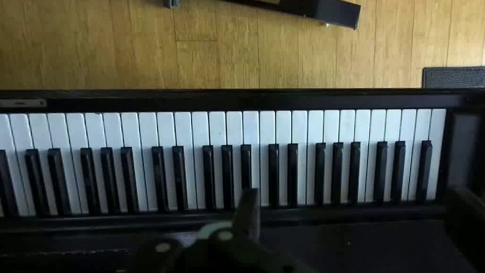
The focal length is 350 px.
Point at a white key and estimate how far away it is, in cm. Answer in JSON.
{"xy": [423, 116], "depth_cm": 52.1}
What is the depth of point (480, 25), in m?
1.25
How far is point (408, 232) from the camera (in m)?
0.51
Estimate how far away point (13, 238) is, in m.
0.48
